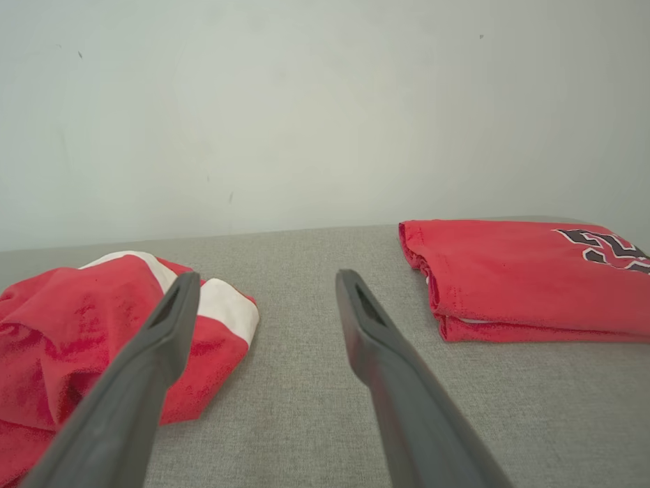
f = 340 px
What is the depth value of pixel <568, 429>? 20.5 centimetres
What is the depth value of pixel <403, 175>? 58.0 centimetres
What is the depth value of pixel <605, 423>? 20.8 centimetres
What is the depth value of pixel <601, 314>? 25.9 centimetres
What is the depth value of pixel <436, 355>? 25.0 centimetres
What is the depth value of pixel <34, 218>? 58.2 centimetres
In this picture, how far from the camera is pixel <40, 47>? 46.9 centimetres
